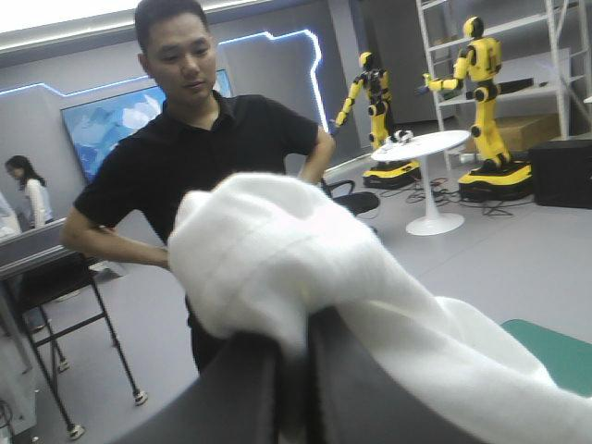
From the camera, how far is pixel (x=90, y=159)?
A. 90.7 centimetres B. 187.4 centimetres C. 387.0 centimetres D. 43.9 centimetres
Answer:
C
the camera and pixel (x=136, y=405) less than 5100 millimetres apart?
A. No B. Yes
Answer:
B
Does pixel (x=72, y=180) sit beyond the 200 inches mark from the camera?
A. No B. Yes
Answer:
A
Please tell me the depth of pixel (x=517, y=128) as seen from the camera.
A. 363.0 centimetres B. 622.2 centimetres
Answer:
A
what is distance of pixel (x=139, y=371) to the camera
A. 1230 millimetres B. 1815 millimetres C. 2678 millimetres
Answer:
C
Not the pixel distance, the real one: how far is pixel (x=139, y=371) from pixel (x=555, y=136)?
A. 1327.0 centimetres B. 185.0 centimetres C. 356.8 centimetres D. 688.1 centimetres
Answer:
C
